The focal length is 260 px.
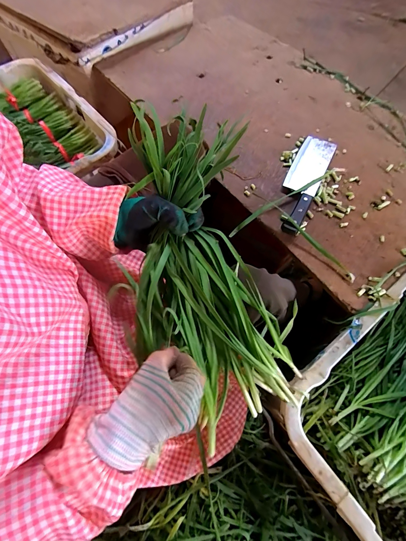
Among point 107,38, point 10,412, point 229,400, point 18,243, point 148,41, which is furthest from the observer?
point 148,41

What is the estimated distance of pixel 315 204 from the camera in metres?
0.517

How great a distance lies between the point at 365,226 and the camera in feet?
1.657

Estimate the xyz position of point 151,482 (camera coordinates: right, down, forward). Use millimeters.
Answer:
(-84, 346, 418)

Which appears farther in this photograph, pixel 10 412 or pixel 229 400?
pixel 229 400

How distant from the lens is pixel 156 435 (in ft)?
0.771

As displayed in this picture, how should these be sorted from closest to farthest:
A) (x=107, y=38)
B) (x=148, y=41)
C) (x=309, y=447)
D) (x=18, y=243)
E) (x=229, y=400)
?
(x=18, y=243)
(x=309, y=447)
(x=229, y=400)
(x=107, y=38)
(x=148, y=41)

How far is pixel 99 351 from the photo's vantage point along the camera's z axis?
13.24 inches

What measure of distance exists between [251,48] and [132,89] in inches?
15.04

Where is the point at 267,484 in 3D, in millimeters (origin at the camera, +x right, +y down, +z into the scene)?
(121, 405, 485)

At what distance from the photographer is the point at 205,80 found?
2.207 feet

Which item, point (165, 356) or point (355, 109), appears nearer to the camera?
point (165, 356)

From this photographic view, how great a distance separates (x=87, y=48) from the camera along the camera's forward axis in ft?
2.129

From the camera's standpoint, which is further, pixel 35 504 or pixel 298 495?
pixel 298 495

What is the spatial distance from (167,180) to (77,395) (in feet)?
0.874

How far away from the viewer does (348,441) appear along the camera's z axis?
433 mm

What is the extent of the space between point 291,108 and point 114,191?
1.771 ft

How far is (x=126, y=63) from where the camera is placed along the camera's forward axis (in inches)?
27.24

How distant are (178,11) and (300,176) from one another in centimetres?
73.4

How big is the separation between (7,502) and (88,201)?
0.305 metres

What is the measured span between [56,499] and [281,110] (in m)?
0.779

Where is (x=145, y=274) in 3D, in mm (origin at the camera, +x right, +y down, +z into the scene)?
(-73, 6, 326)

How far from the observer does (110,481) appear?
0.734 ft
